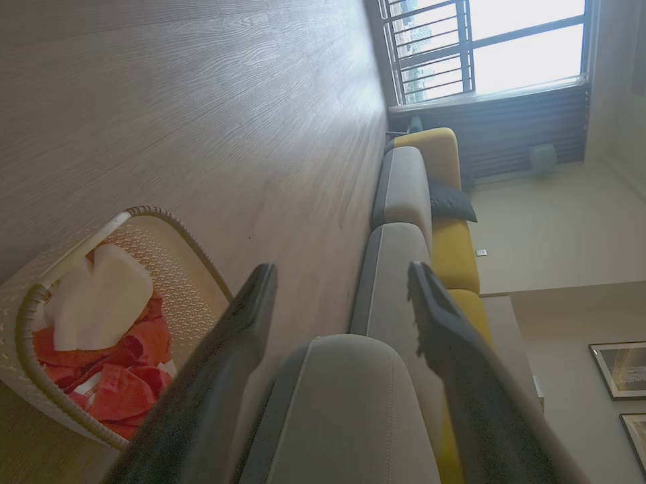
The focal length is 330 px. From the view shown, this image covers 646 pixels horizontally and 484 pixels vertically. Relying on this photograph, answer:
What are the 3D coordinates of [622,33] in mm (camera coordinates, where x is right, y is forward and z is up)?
(2990, 2849, 2090)

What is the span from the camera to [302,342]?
1056mm

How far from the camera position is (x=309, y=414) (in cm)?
69.5

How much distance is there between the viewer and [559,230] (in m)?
2.805

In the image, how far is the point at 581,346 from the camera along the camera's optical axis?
91.06 inches

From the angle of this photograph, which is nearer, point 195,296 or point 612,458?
point 195,296

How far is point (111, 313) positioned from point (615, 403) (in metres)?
2.838

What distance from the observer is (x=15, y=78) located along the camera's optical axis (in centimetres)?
42.6

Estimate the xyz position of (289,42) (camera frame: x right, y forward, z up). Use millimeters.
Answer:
(-133, 1273, 787)

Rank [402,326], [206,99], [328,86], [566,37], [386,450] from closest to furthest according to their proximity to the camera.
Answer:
1. [386,450]
2. [206,99]
3. [402,326]
4. [328,86]
5. [566,37]

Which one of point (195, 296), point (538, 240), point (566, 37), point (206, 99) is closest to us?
point (195, 296)

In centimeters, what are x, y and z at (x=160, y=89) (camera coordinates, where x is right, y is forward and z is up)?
(-31.5, 64.9, 29.7)

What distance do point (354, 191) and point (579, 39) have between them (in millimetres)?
3674

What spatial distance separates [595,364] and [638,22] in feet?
10.888

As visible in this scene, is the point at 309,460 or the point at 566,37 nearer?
the point at 309,460

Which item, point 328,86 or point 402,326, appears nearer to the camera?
point 402,326

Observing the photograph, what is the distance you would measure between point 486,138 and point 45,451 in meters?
4.164

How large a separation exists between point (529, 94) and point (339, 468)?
13.144ft

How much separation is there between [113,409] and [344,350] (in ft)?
1.660

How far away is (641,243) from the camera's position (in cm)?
244.4

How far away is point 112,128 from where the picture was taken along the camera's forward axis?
547mm

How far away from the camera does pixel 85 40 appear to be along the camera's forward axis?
516 millimetres

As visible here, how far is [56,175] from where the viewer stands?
18.27 inches
